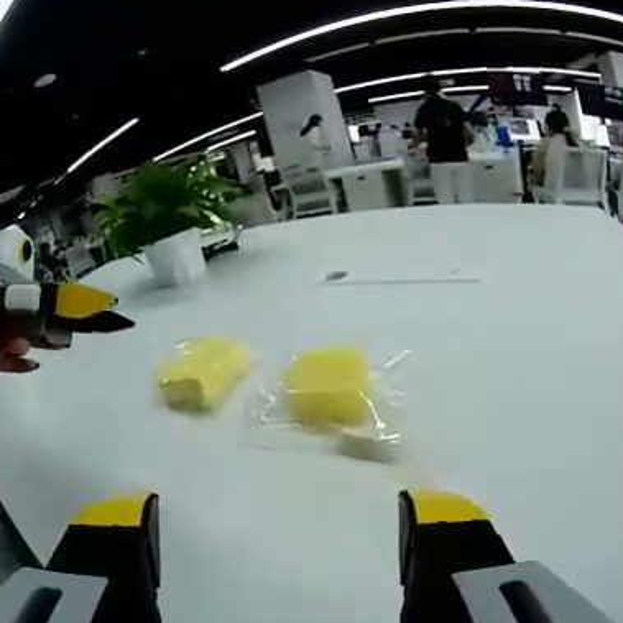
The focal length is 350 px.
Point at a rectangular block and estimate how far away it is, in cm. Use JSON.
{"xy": [203, 370], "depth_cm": 37.1}
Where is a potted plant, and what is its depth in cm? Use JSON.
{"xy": [171, 219], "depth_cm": 76.8}
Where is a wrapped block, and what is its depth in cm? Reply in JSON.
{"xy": [327, 387], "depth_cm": 29.2}
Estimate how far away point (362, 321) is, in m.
0.45
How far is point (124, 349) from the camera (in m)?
0.60
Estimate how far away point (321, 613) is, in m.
0.16
